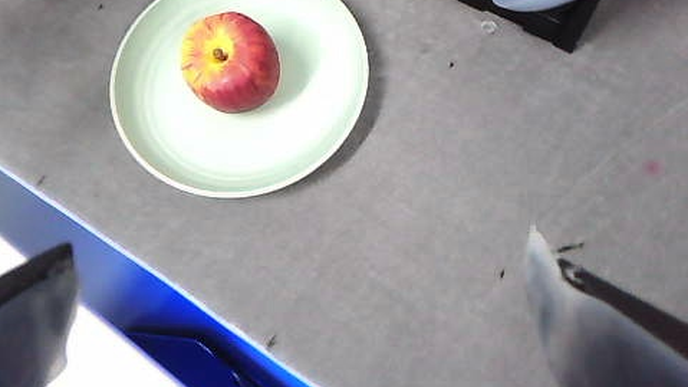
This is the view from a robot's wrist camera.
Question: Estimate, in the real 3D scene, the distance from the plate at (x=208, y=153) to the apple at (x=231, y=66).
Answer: 78 millimeters

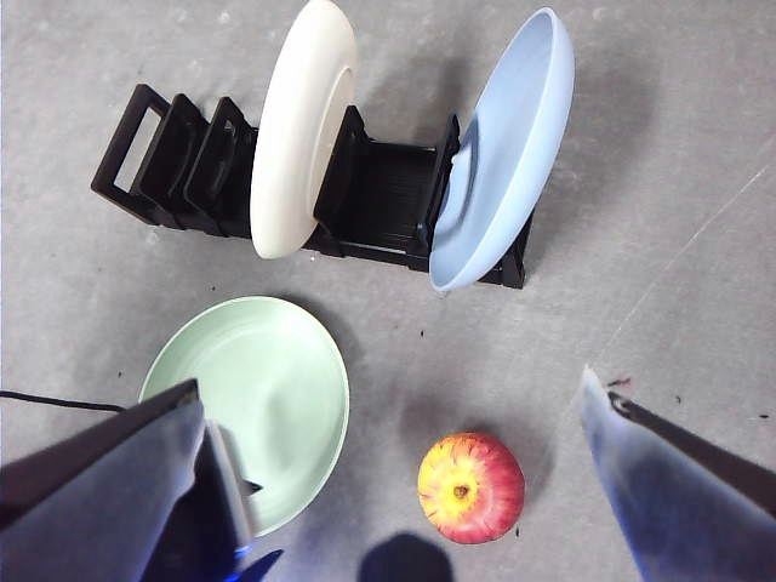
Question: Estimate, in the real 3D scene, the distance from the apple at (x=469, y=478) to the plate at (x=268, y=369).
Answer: 213 millimeters

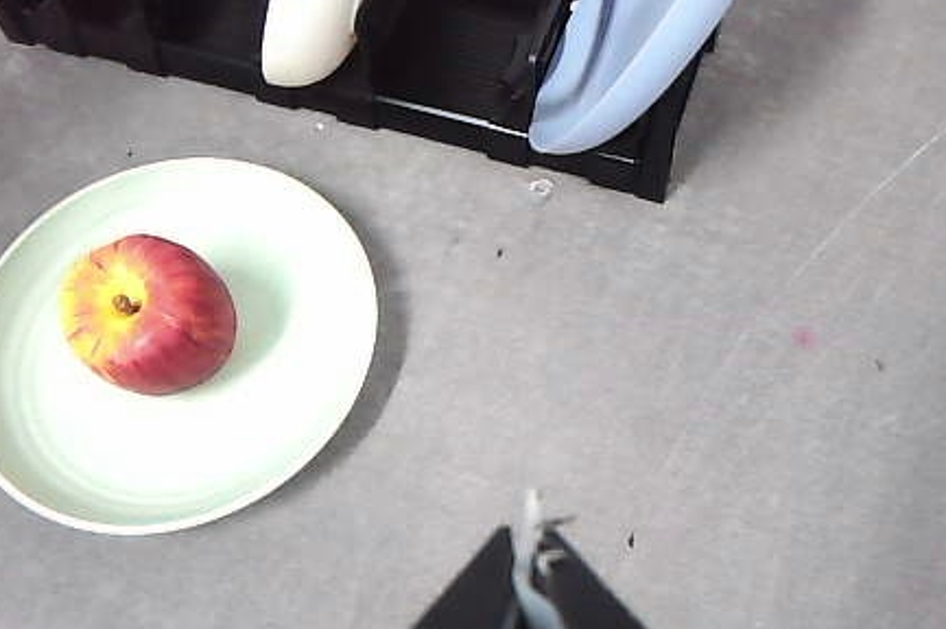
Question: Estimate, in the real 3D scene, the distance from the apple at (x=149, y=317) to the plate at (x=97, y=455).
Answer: 84 millimeters

